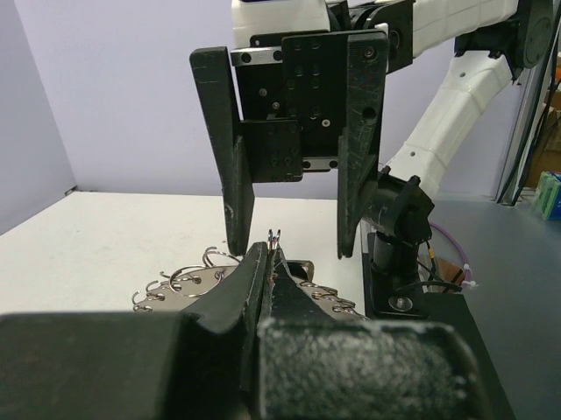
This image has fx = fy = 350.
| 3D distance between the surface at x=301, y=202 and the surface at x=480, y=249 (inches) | 14 |
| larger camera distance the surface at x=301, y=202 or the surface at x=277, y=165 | surface at x=301, y=202 |
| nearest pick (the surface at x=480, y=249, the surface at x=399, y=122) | surface at x=480, y=249 |
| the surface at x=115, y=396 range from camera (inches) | 1 |
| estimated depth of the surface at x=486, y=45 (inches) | 16 |
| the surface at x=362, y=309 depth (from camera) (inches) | 18 |
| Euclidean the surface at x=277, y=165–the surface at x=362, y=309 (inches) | 12 |
